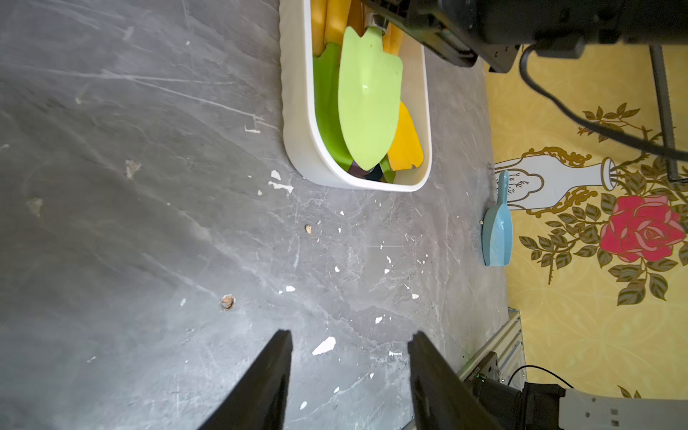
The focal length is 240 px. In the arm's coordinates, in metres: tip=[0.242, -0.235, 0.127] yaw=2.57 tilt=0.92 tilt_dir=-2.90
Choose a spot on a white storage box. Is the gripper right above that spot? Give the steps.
White storage box: at (314, 163)
Going straight down, the gripper lands at: (239, 297)
Gap right in the picture ≈ 0.035 m
Gap up in the picture ≈ 0.095 m
Picture right, in the arm's axes = (cos(yaw), sin(yaw)) = (cos(2.57), sin(2.57)) = (-0.841, 0.541)
Picture up, in the arm's axes = (-sin(yaw), cos(yaw)) = (-0.541, -0.841)
Move = gap right · picture right + gap up · picture up = 0.035 · (-0.841, 0.541) + 0.095 · (-0.541, -0.841) = (-0.081, -0.061) m
New position = tip + move = (0.242, -0.235) + (-0.081, -0.061) = (0.161, -0.296) m
Length of the move = √((-0.081)² + (-0.061)²) = 0.101 m
Lined up (within 0.02 m)? 0.101 ≥ 0.02, so no
